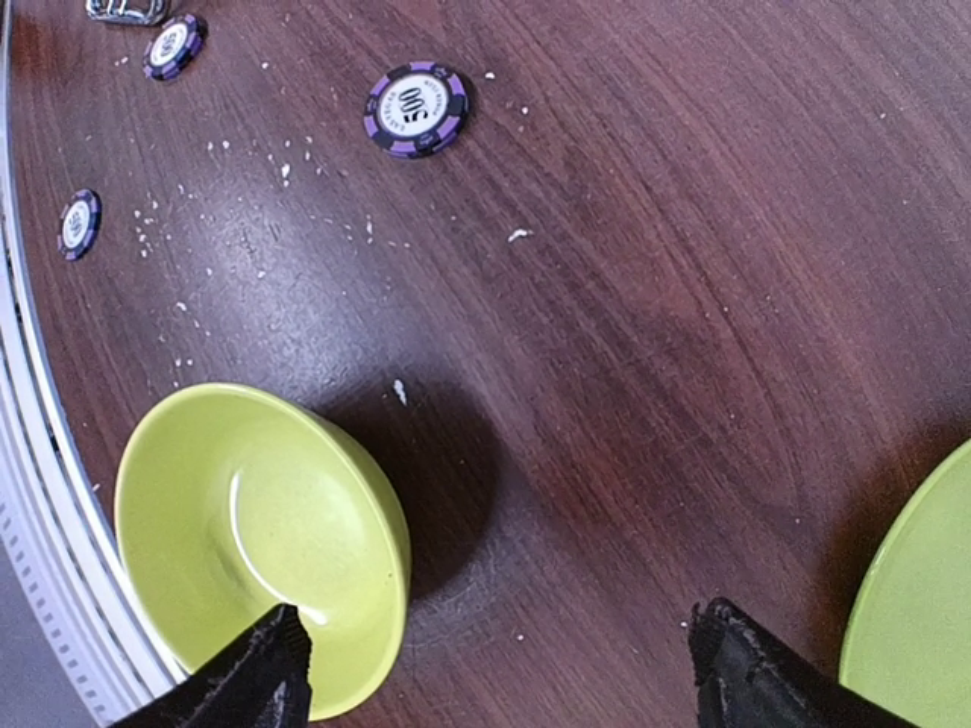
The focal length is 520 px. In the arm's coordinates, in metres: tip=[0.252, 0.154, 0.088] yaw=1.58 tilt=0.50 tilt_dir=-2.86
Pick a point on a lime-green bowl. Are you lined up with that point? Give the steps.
Lime-green bowl: pixel (251, 504)
Where the gripper would land: (534, 532)
Offset right in the image: about -0.107 m
Offset up in the image: about 0.006 m
Image right, in the arm's axes = (cos(yaw), sin(yaw)) = (cos(1.58), sin(1.58)) = (-0.009, 1.000)
Image up, in the arm's axes = (-sin(yaw), cos(yaw)) = (-1.000, -0.009)
Move = offset right * image right + offset up * image up = -0.107 * (-0.009, 1.000) + 0.006 * (-1.000, -0.009) = (-0.005, -0.107) m
Target = tip + move = (0.252, 0.154) + (-0.005, -0.107) = (0.247, 0.047) m
Distance to move = sqrt((-0.005)^2 + (-0.107)^2) = 0.107 m
Lined up (within 0.02 m)? 0.107 >= 0.02, so no
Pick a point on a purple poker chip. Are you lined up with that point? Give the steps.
Purple poker chip: pixel (416, 112)
Where the gripper would land: (534, 532)
Offset right in the image: about -0.039 m
Offset up in the image: about 0.152 m
Image right, in the arm's axes = (cos(yaw), sin(yaw)) = (cos(1.58), sin(1.58)) = (-0.009, 1.000)
Image up, in the arm's axes = (-sin(yaw), cos(yaw)) = (-1.000, -0.009)
Move = offset right * image right + offset up * image up = -0.039 * (-0.009, 1.000) + 0.152 * (-1.000, -0.009) = (-0.152, -0.040) m
Target = tip + move = (0.252, 0.154) + (-0.152, -0.040) = (0.100, 0.114) m
Distance to move = sqrt((-0.152)^2 + (-0.040)^2) = 0.157 m
Lined up (within 0.02 m)? 0.157 >= 0.02, so no
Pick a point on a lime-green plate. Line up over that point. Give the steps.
Lime-green plate: pixel (905, 599)
Where the gripper would land: (534, 532)
Offset right in the image: about 0.150 m
Offset up in the image: about -0.037 m
Image right, in the arm's axes = (cos(yaw), sin(yaw)) = (cos(1.58), sin(1.58)) = (-0.009, 1.000)
Image up, in the arm's axes = (-sin(yaw), cos(yaw)) = (-1.000, -0.009)
Move = offset right * image right + offset up * image up = 0.150 * (-0.009, 1.000) + (-0.037) * (-1.000, -0.009) = (0.036, 0.150) m
Target = tip + move = (0.252, 0.154) + (0.036, 0.150) = (0.288, 0.304) m
Distance to move = sqrt(0.036^2 + 0.150^2) = 0.154 m
Lined up to begin with (within 0.02 m)? 0.154 >= 0.02, so no
